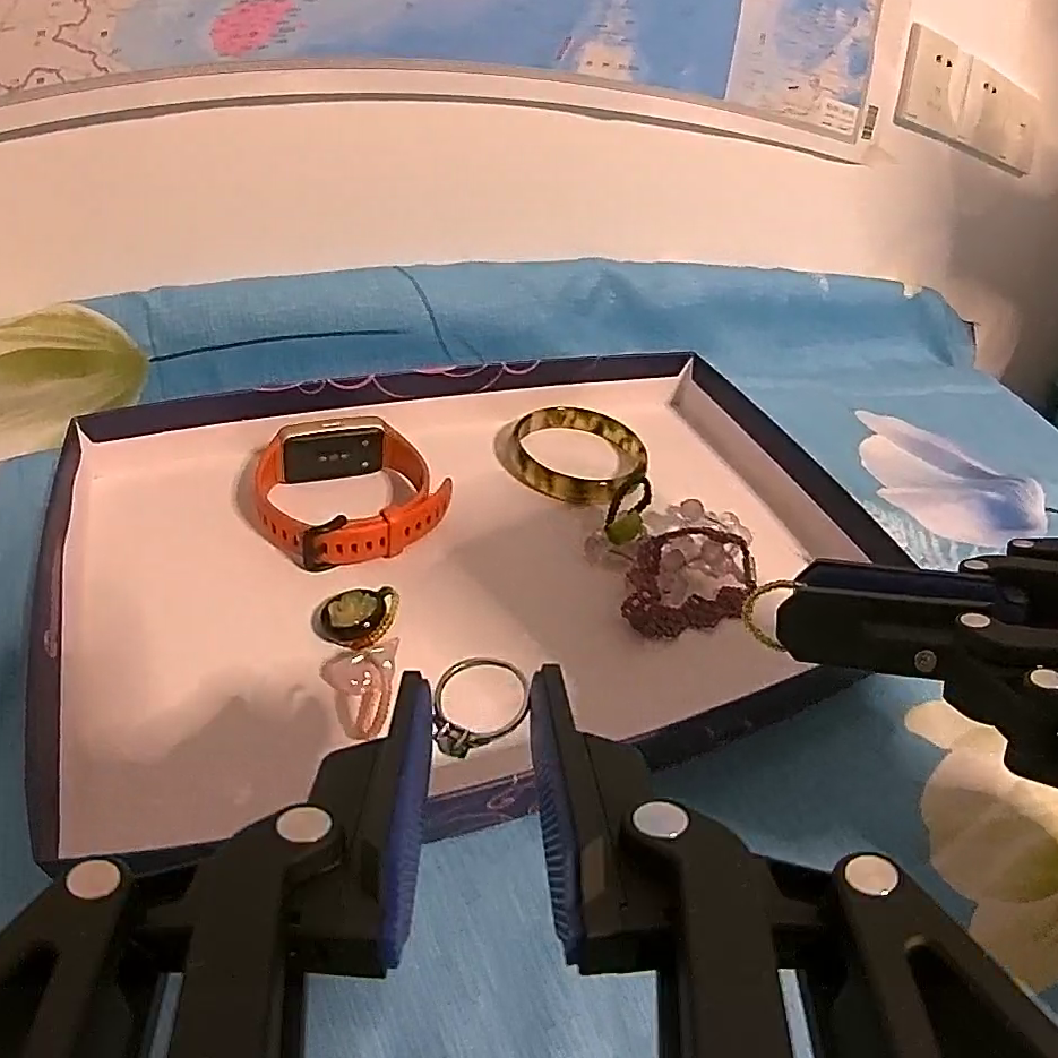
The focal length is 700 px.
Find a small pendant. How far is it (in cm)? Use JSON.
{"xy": [358, 616], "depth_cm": 21.4}
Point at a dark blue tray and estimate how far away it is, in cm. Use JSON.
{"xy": [49, 599], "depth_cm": 18.3}
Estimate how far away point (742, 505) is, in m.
0.30
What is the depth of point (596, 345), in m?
0.40
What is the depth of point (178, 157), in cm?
27.8
